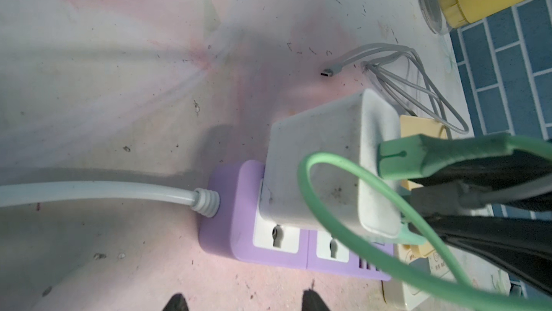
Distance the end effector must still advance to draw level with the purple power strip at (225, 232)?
About 0.034 meters.
